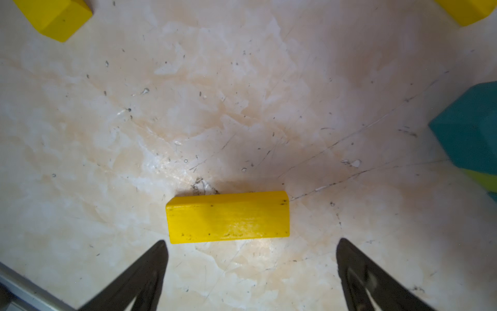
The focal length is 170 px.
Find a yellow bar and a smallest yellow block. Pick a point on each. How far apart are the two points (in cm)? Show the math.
Yellow bar: at (220, 217), depth ≈ 12.9 cm
Smallest yellow block: at (56, 17), depth ≈ 10.7 cm
Gap in the image plane ≈ 15.6 cm
Depth gap = 12.9 − 10.7 = 2.2 cm
Total distance = √(gap in the image plane² + depth gap²) = √(15.6² + 2.2²) = 15.8 cm
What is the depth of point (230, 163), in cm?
13.7
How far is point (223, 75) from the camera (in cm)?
12.7
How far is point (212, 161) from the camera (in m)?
0.14
